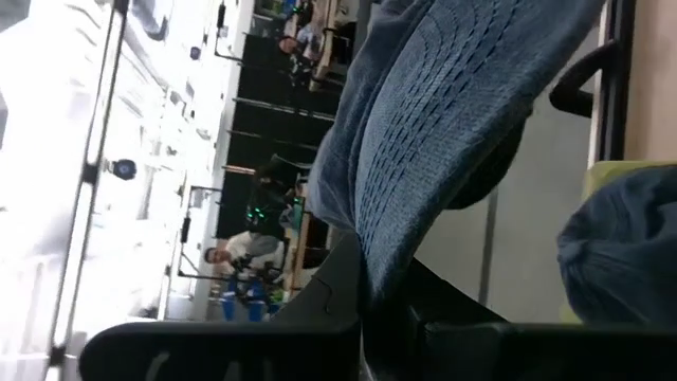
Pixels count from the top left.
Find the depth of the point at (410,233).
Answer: It's roughly 3.1in from the lens.
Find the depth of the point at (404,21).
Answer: It's roughly 4.2in from the lens.
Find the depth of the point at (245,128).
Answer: It's roughly 146.4in from the lens.
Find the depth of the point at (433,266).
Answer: It's roughly 93.2in from the lens.
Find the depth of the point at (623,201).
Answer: It's roughly 12.0in from the lens.
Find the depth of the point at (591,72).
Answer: It's roughly 16.6in from the lens.
